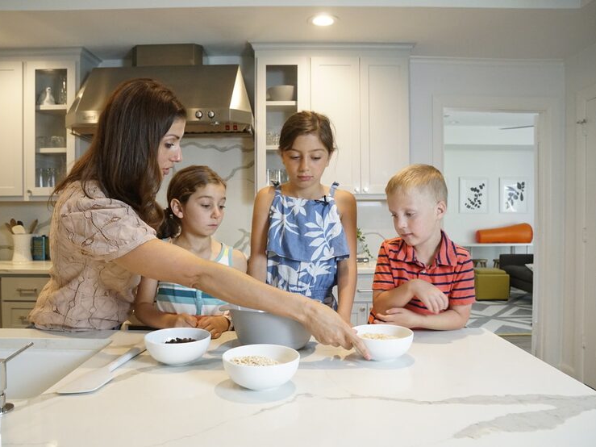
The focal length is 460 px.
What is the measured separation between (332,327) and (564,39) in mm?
3055

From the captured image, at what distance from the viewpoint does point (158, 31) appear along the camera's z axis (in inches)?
116

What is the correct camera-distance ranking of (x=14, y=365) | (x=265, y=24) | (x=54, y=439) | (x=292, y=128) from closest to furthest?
(x=54, y=439), (x=14, y=365), (x=292, y=128), (x=265, y=24)

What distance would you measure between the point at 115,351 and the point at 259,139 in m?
2.20

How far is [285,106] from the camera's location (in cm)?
318

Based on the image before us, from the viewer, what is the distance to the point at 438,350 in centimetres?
111

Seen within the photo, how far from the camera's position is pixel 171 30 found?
2.91 m

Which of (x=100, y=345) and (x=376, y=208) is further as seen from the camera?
(x=376, y=208)

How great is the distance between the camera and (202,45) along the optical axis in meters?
3.20

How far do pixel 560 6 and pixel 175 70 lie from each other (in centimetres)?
233

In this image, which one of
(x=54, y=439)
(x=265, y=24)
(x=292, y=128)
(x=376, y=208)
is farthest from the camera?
(x=376, y=208)

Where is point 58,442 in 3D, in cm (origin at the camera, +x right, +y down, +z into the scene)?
(-34, 31, 65)

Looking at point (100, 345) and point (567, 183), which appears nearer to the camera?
point (100, 345)

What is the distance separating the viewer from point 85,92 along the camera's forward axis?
303 cm

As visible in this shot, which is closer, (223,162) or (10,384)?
(10,384)

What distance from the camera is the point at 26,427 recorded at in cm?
69

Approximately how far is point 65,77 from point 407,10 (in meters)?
2.33

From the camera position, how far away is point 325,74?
3135 mm

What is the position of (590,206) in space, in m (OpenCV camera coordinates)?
(2.03, -0.11, 3.28)

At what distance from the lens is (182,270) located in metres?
1.01

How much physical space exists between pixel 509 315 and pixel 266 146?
3972mm

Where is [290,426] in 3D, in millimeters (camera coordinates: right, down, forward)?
(-11, 308, 704)

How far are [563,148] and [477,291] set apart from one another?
3468 mm
